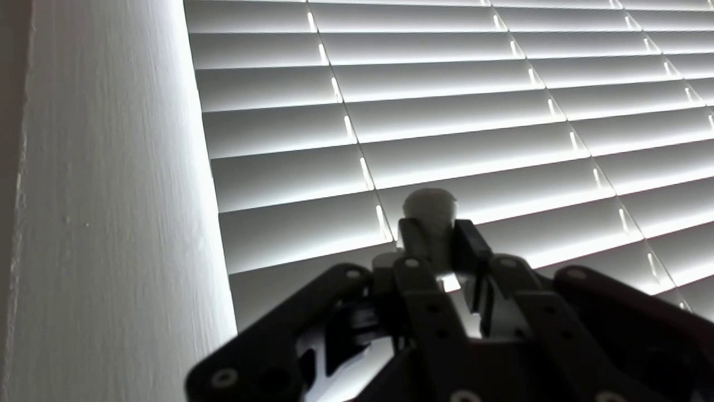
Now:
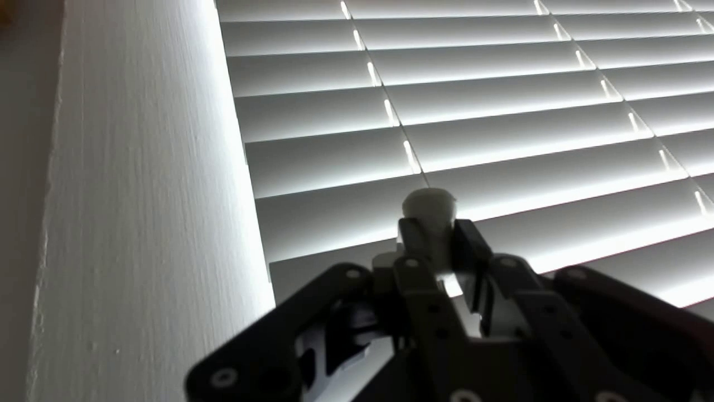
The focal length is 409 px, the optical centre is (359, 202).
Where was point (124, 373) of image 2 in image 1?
[92, 240]
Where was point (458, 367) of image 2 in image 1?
on the gripper
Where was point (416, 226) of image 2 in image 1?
on the gripper
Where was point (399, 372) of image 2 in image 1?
on the gripper
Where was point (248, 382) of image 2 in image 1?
on the gripper
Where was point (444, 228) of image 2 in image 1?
on the gripper
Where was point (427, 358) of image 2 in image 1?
on the gripper
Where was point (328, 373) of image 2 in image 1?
on the gripper
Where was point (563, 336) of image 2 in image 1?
on the gripper
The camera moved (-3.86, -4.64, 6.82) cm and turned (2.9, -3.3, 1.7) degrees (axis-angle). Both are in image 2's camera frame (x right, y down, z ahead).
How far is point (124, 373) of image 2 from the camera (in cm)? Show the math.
In image 1: (92, 240)
Lens distortion: small
Without the rotation = (92, 240) rotated by (-2.9, 3.3, -1.7) degrees = (124, 267)
Disparity in y = 267 - 373 = -106 px
Pixels from centre = 267 - 202 = 65 px
Depth = (focal length * move down - pixels from centre * move ahead) / disparity = (409 * (-4.64) - 65 * 6.82) / (-106) = (-1897.76 - 443.3) / (-106) = -2341.06 / (-106) = 22.1 cm
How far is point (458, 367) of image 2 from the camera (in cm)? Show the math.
In image 1: it moves with the camera, so can't triangulate
Depth ~ 7.6 cm
